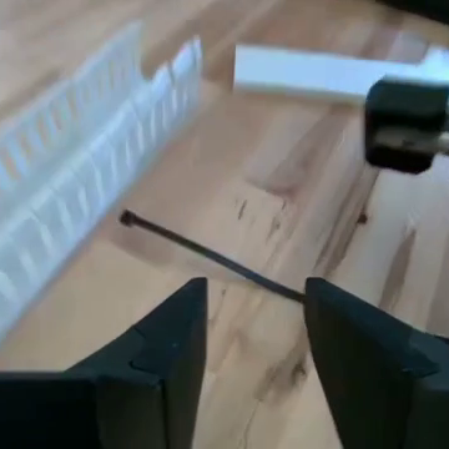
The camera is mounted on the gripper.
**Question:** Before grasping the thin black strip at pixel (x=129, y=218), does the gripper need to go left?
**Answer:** yes

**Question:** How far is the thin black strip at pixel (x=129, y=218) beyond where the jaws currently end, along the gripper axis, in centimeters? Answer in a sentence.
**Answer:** Projected onto the approach axis, the distance from the fingertips to the thin black strip at pixel (x=129, y=218) comes to 13.1 cm.

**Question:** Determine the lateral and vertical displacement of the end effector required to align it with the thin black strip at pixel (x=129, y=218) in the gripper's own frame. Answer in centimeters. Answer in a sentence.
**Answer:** Aligning the claw with the thin black strip at pixel (x=129, y=218) in the gripper's own frame takes 5.9 cm to the left and 2.1 cm down.

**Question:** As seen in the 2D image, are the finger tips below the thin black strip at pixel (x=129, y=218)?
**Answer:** Yes.

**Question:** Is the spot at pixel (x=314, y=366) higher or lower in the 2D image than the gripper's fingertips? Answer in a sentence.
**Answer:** The spot at pixel (x=314, y=366) is lower in the 2D image.

